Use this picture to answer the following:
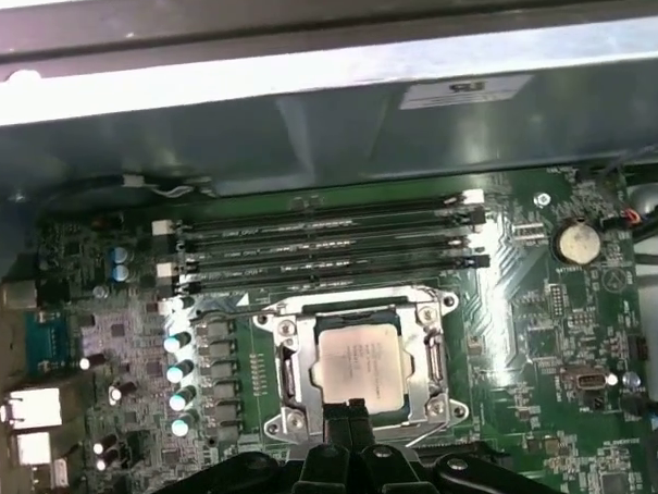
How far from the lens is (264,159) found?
161 mm

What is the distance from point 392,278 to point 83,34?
171mm

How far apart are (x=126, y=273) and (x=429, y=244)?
150mm

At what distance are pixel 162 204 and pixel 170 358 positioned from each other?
0.257 feet

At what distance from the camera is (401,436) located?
21.3cm

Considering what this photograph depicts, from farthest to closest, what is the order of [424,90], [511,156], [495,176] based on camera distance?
1. [495,176]
2. [511,156]
3. [424,90]

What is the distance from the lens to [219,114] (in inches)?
4.38

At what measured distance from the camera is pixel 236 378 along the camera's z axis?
8.51 inches

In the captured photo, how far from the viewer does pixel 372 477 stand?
0.10 metres

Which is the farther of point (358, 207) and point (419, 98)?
point (358, 207)

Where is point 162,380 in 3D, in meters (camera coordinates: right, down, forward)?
(-0.085, 0.068, 0.216)

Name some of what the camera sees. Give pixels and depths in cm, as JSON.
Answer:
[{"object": "cpu cover", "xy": [431, 362], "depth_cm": 21.1}]

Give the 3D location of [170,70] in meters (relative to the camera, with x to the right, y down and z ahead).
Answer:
(-0.026, -0.029, 0.070)

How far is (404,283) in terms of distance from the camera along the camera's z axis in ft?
0.71

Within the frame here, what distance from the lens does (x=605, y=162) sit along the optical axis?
214mm

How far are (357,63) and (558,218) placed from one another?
18.7 centimetres

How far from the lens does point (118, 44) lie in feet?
0.23
